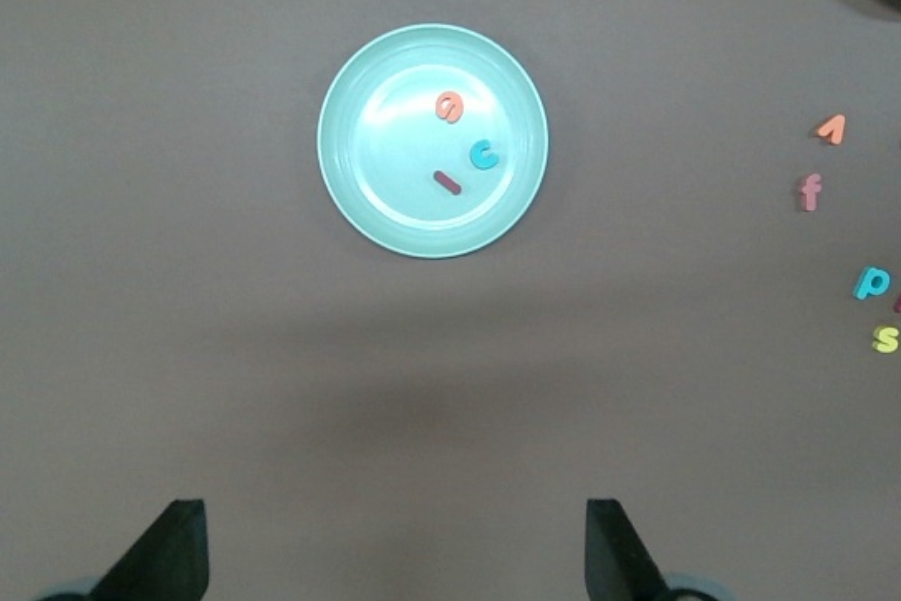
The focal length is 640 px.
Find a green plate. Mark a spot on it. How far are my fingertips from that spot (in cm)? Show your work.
Where the fingertips would meet: at (398, 513), depth ~ 16.4 cm
Green plate: at (431, 181), depth ~ 57.3 cm
Forward = object depth - fingertip depth = 57.3 - 16.4 = 40.9 cm
Right of the fingertips ~ 0.4 cm
Down from the fingertips ~ -14.2 cm
Total distance = sqrt(forward**2 + right**2 + down**2) = sqrt(40.9**2 + 0.4**2 + (-14.2)**2) = 43.3 cm
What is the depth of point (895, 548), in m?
0.641
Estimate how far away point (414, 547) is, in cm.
63.4
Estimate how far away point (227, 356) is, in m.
0.601
